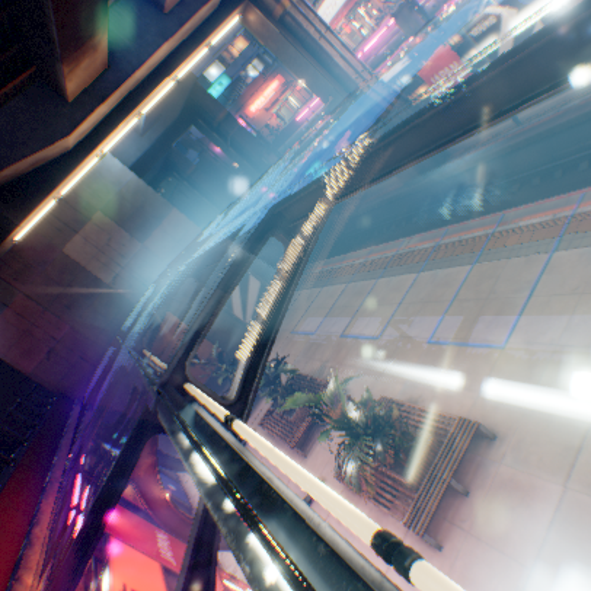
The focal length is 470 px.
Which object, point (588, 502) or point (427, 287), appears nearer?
point (588, 502)

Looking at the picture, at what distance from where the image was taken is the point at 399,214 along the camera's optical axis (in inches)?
1109

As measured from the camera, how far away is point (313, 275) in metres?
29.4

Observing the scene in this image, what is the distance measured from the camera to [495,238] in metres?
15.4

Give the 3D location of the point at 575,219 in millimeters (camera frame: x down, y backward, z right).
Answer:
(-2167, -12722, 7886)

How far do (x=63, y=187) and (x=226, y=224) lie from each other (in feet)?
30.3

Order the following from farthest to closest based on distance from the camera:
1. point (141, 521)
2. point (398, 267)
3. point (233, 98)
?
point (233, 98), point (398, 267), point (141, 521)

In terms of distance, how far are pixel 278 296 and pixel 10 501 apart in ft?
28.9

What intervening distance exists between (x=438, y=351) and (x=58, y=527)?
33.7 feet

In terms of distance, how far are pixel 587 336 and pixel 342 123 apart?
23.8 ft

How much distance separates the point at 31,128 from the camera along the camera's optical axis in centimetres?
1678

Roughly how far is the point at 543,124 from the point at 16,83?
19.6m

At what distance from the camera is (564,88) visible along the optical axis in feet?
8.27

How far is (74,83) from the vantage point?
1648cm

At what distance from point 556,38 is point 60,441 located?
19.1m

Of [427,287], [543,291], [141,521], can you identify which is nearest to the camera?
[543,291]

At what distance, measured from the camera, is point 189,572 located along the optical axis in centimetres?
579

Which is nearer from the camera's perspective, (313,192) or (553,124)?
(313,192)

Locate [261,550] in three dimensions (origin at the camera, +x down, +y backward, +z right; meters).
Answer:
(1.04, -1.94, -0.14)

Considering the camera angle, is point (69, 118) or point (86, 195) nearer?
point (69, 118)

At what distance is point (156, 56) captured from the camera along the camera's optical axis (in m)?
18.7

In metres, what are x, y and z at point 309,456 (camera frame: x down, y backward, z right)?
(5.36, -15.80, 0.49)

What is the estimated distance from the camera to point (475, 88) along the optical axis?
2.87 meters
